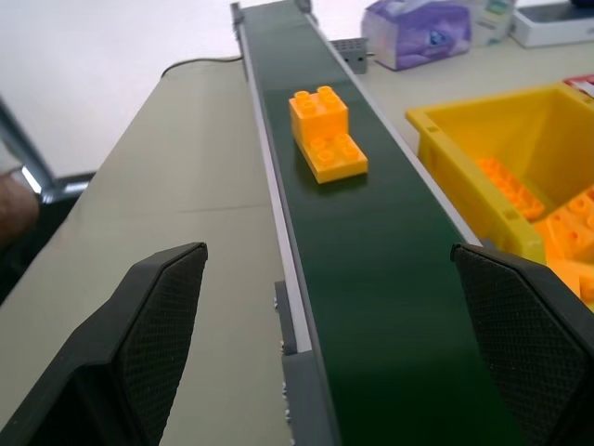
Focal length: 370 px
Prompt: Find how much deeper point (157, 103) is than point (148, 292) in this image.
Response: 42.2 cm

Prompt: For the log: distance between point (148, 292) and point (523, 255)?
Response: 15.6 cm

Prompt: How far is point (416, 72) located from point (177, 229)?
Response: 36.1 cm

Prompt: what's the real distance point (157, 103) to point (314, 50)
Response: 23.4 cm

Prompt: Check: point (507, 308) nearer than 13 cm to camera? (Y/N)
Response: Y

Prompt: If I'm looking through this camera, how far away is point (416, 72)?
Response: 47.0 cm

